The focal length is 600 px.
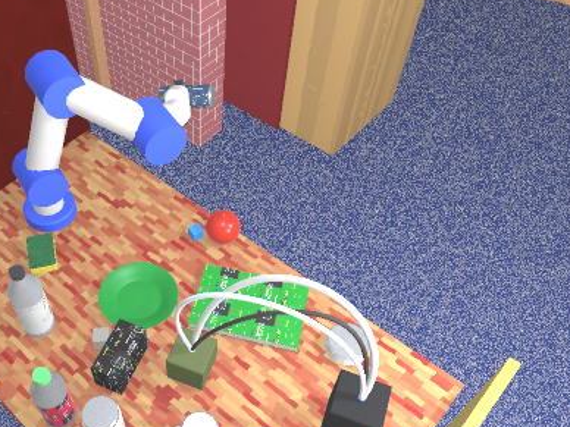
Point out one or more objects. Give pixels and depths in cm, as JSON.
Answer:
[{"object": "can", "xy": [337, 352], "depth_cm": 121.8}, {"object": "sponge", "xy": [41, 253], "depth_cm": 129.4}, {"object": "bottle", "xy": [30, 303], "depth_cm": 108.7}]

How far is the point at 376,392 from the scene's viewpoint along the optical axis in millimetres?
1077

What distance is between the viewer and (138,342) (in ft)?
3.724

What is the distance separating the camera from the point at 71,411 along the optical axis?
3.453ft

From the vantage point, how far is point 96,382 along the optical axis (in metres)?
1.128

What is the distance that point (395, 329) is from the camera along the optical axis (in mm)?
2043

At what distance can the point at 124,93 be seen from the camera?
2.609 metres

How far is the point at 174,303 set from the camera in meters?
1.261

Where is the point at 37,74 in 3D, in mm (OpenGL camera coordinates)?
(-492, 280, -1138)

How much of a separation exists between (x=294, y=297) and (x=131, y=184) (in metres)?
0.521

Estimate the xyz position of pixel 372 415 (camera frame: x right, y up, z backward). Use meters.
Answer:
(0.144, -0.348, -1.047)

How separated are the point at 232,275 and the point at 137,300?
220 mm

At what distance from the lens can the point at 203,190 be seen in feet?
7.725

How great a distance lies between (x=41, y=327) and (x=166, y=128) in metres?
0.488
